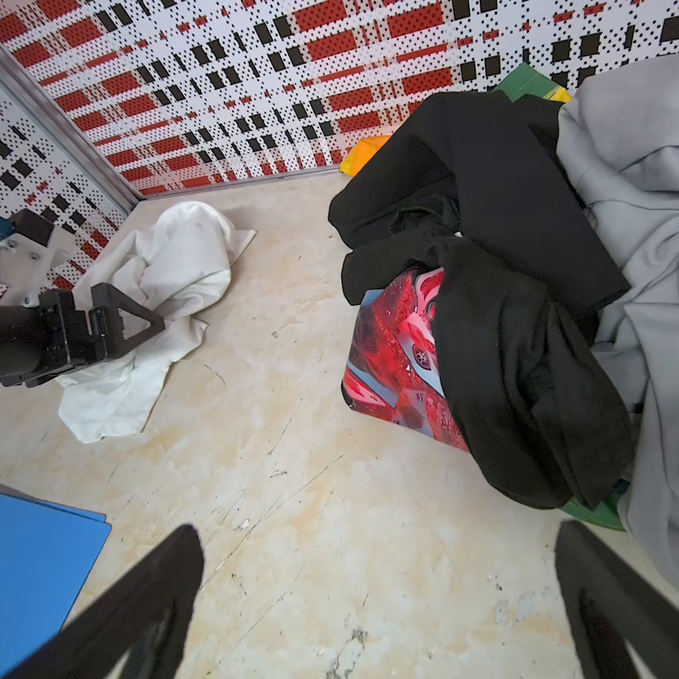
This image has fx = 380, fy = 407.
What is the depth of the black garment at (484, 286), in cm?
25.3
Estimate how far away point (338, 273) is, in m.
0.457
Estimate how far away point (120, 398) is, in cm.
44.6
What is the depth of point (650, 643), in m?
0.061
